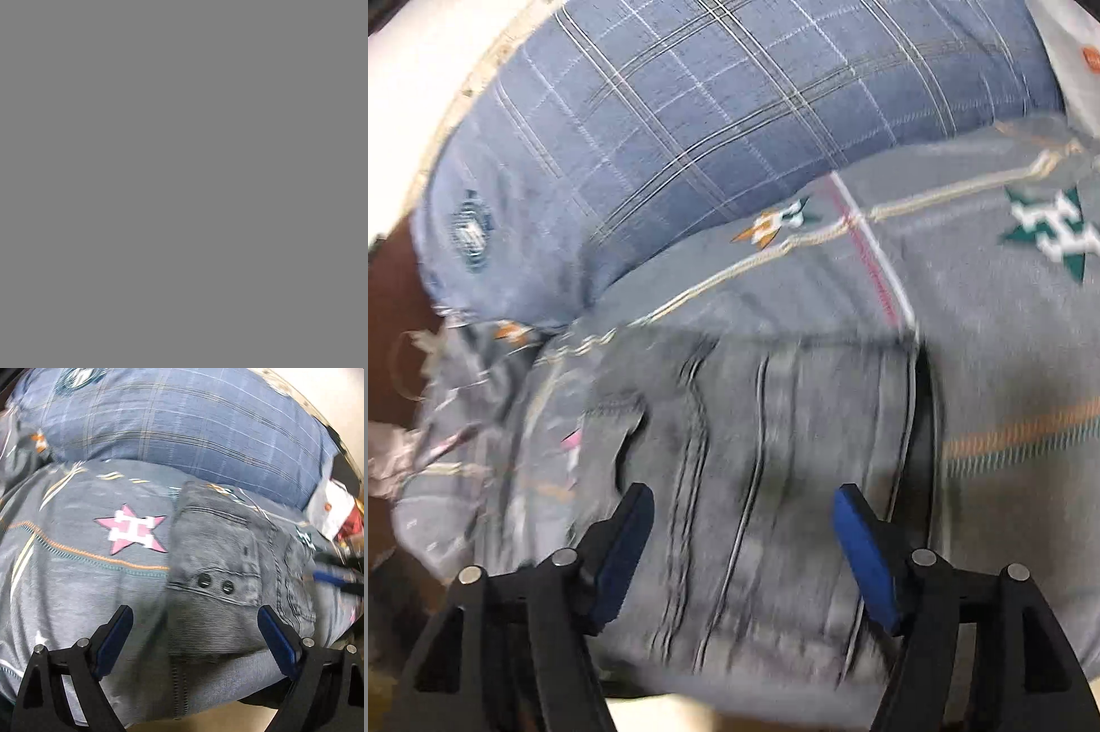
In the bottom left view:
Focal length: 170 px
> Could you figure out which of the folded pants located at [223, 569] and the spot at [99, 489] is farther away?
The spot at [99, 489]
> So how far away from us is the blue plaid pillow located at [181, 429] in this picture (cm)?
38.2 centimetres
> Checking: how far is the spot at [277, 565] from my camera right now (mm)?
196 millimetres
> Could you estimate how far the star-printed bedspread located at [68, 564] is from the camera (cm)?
16.5 centimetres
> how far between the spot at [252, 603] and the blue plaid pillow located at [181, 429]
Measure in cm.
44.5 centimetres
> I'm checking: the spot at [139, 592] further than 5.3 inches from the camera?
Yes
